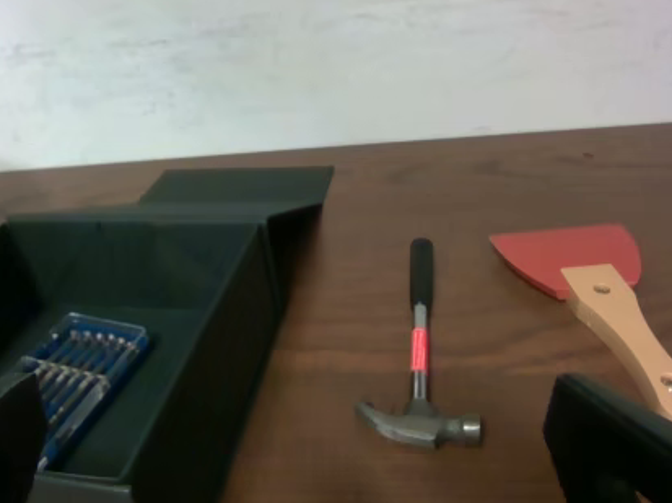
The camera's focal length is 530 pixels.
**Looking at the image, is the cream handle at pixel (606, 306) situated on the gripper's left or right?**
right

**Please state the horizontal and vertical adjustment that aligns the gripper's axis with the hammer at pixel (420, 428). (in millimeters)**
65 to the right, then 135 down

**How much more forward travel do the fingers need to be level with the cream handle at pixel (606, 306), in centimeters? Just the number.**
19.6

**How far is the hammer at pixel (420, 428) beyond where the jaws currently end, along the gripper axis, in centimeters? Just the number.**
12.9

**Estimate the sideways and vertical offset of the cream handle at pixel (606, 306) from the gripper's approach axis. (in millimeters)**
188 to the right, then 105 down

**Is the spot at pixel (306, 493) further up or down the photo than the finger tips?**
down

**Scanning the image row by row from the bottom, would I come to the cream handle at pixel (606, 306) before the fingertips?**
no

